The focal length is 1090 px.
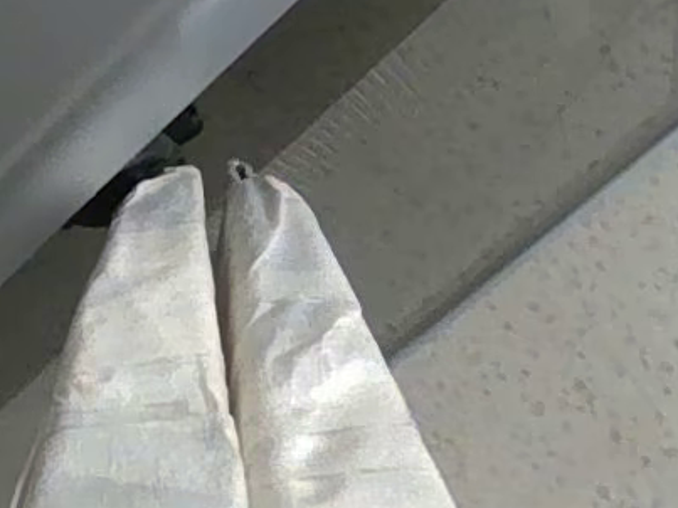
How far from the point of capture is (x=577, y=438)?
356 millimetres

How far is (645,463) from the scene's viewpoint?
351 millimetres

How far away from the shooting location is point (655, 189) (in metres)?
0.359

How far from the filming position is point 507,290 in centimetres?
36.5

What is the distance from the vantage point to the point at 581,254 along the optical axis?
0.361 m

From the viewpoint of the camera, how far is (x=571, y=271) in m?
0.362

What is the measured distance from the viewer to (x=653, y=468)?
350mm

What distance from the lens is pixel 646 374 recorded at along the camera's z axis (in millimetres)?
353
